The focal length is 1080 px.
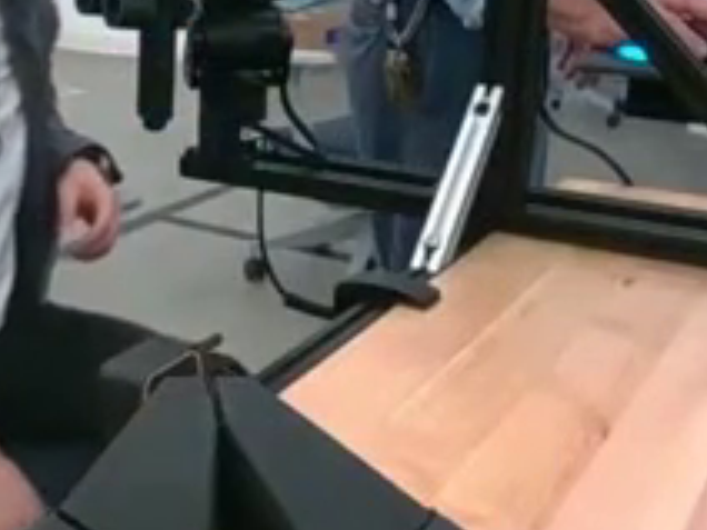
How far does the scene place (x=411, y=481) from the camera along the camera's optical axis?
47.8 centimetres

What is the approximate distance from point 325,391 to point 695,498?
171mm

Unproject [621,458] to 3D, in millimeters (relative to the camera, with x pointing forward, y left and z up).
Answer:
(513, -113, -85)

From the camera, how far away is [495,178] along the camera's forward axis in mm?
821

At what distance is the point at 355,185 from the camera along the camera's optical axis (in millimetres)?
877

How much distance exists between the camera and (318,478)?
82 mm

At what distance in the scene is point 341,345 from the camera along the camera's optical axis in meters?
0.614

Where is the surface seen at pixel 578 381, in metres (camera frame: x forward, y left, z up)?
(0.588, -0.109, -0.059)

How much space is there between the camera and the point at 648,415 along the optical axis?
1.823 ft

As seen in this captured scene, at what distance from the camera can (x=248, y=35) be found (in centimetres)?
83.6

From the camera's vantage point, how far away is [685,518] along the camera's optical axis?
46.9cm

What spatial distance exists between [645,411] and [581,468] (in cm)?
7.1

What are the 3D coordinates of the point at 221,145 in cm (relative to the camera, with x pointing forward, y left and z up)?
(91.1, 11.3, 10.1)

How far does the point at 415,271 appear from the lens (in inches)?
29.09
